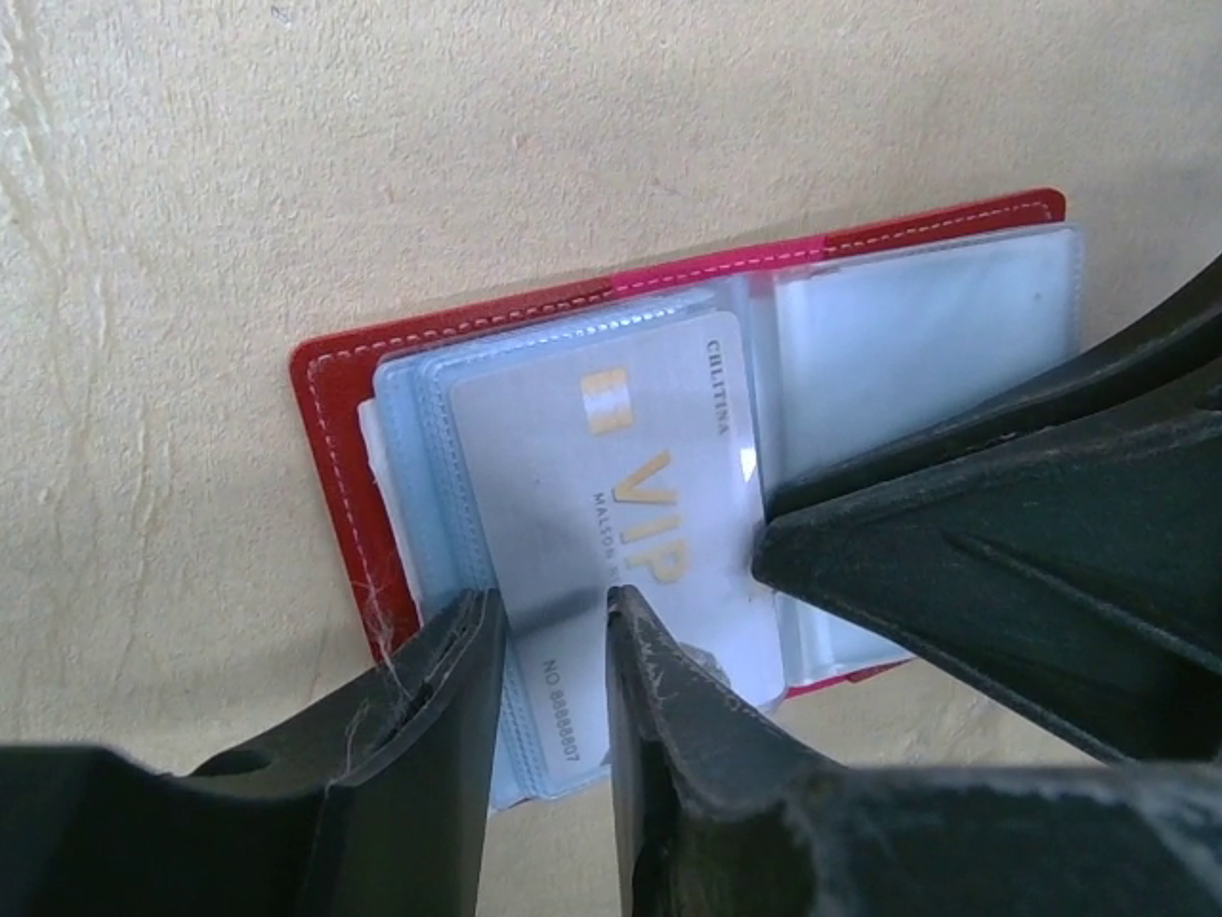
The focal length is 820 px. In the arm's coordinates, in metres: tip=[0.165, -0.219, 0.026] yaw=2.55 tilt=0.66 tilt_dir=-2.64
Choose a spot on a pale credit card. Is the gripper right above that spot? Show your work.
Pale credit card: at (608, 438)
Where the gripper would land: (544, 595)
Gap right in the picture ~ 0.012 m
Gap up in the picture ~ 0.029 m
Picture right, in the arm's axes = (cos(yaw), sin(yaw)) = (cos(2.55), sin(2.55)) = (-0.830, 0.558)
Picture up, in the arm's axes = (-sin(yaw), cos(yaw)) = (-0.558, -0.830)
Move = gap right * picture right + gap up * picture up = 0.012 * (-0.830, 0.558) + 0.029 * (-0.558, -0.830) = (-0.026, -0.017) m
Goal = tip + move = (0.165, -0.219) + (-0.026, -0.017) = (0.139, -0.236) m
Length of the move = sqrt((-0.026)**2 + (-0.017)**2) = 0.031 m
Lined up (within 0.02 m)? 0.031 >= 0.02, so no
